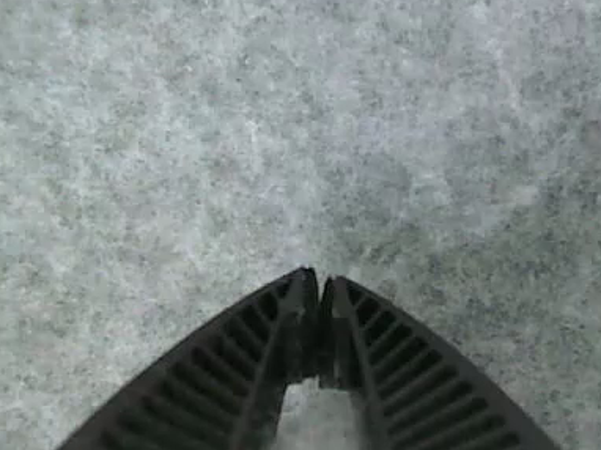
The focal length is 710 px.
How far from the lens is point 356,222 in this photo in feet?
0.456

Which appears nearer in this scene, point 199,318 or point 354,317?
point 354,317

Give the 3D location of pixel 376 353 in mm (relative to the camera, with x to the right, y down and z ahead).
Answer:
(12, 19, 109)

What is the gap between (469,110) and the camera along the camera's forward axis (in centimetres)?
13.7

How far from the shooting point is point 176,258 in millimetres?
144

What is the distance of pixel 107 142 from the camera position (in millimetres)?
146

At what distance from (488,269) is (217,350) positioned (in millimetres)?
56

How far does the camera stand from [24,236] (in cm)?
14.7

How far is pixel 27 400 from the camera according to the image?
0.481 feet

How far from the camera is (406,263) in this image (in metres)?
0.138

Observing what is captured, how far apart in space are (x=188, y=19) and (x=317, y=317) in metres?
0.065

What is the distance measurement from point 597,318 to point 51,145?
11.2cm

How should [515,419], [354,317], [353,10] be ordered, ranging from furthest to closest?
[353,10], [354,317], [515,419]

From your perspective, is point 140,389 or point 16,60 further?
point 16,60

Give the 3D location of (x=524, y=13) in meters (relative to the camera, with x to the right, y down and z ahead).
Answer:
(0.044, -0.041, 0.135)

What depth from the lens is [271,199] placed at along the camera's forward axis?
0.141m

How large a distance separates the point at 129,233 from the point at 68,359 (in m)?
0.027

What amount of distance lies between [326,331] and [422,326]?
0.020m

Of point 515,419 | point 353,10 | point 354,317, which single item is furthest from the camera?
point 353,10

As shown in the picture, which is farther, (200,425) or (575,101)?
(575,101)

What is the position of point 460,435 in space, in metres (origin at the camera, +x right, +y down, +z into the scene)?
(0.020, 0.026, 0.090)

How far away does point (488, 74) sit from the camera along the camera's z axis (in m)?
0.136

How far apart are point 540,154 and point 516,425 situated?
6.3 centimetres
